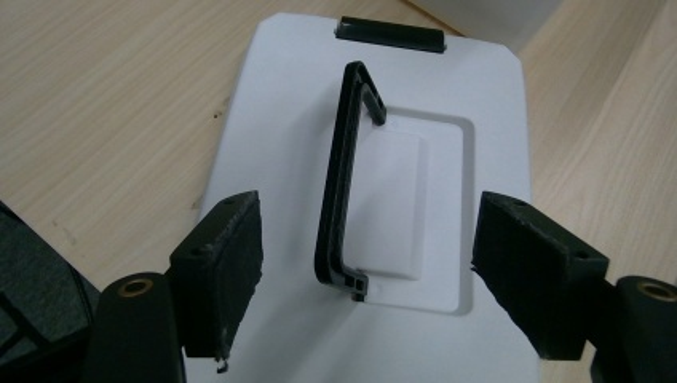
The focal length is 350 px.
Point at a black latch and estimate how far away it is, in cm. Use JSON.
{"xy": [391, 35], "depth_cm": 21.7}
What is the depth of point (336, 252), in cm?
13.9
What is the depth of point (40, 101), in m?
0.226
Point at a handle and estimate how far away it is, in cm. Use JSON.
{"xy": [344, 182], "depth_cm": 14.6}
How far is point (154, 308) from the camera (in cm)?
6.3
